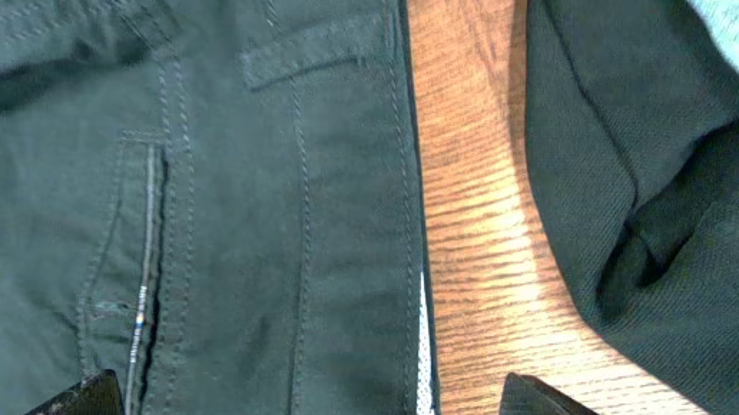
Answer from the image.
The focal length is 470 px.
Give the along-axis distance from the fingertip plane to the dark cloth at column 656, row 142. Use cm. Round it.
4 cm forward.
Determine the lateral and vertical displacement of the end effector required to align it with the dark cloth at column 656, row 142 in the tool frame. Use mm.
Move 84 mm right and 42 mm up.
